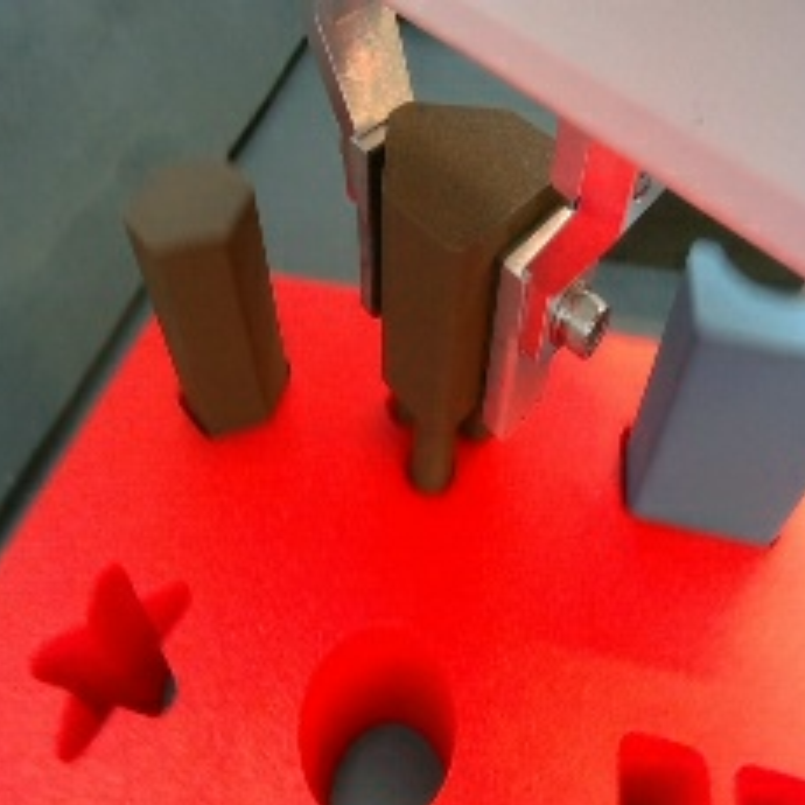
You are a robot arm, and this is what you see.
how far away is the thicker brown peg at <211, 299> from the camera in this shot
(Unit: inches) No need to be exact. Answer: Somewhere near 6 inches.
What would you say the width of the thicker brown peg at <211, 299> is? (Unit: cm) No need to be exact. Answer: 3 centimeters, roughly.
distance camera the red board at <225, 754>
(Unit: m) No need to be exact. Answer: Maybe 0.12 meters.
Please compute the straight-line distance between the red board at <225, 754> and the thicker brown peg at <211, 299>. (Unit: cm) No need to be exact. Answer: I'd say 8 centimeters.
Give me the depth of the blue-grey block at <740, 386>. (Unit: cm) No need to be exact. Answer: It's 12 centimeters away.
